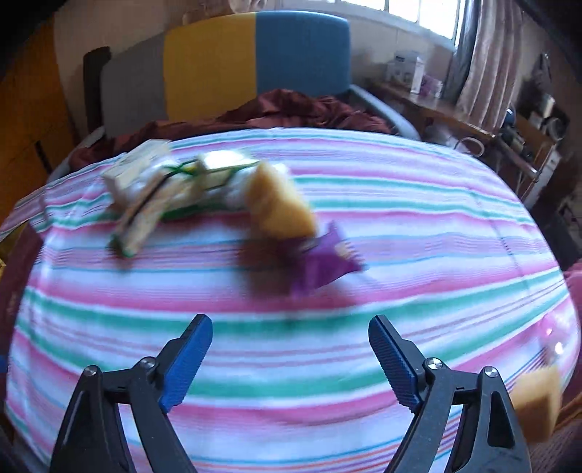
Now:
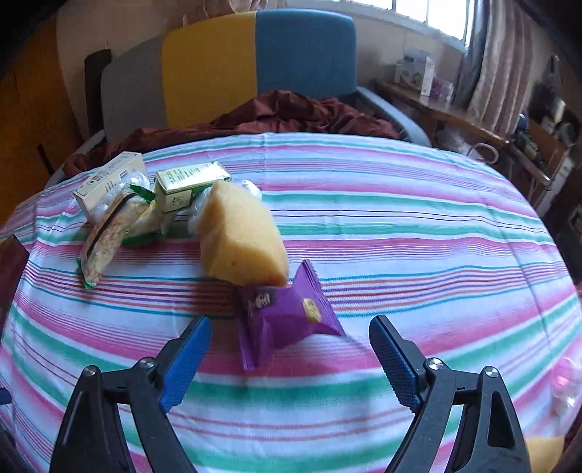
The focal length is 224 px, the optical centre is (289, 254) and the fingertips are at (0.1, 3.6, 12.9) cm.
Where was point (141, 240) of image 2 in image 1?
[180, 213]
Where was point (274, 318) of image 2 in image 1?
[319, 256]
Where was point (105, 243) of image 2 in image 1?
[147, 215]
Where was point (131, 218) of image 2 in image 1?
[172, 193]
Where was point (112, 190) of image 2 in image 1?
[146, 171]
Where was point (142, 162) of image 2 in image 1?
[170, 149]
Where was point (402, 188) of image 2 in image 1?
[398, 174]
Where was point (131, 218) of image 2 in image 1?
[172, 194]
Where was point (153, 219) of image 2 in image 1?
[191, 196]
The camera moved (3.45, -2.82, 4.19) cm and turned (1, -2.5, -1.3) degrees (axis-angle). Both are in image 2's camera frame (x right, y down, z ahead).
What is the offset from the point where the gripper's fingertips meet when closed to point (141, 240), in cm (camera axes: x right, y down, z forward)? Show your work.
In image 1: (180, 213)
Lens distortion: too large to triangulate
Estimated depth ~ 17.7 cm
Right of the camera ~ -14.0 cm
Down from the camera ~ -1.3 cm
Offset = (right, down, depth) - fingertips = (-14.0, -1.3, 17.7) - (0.1, 3.6, 12.9) = (-14.1, -4.9, 4.8) cm
Would closing now pinch that exact spot? no
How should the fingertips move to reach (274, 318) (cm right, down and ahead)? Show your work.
In image 1: (319, 256)
Lens distortion: small
Without the rotation = (319, 256) rotated by (-1, 2.5, 1.3) degrees = (329, 261)
Disparity in y = 261 - 318 = -57 px
Pixels from centre = 261 - 254 = 7 px
Depth = (focal length * move down - pixels from centre * move ahead) / disparity = (224 * (-2.82) - 7 * 4.19) / (-57) = (-631.68 - 29.33) / (-57) = -661.01 / (-57) = 11.6 cm
Right of the camera ~ -0.8 cm
Down from the camera ~ 3.5 cm
Offset = (right, down, depth) - fingertips = (-0.8, 3.5, 11.6) - (0.1, 3.6, 12.9) = (-0.9, -0.1, -1.3) cm
Would closing now pinch that exact spot? yes
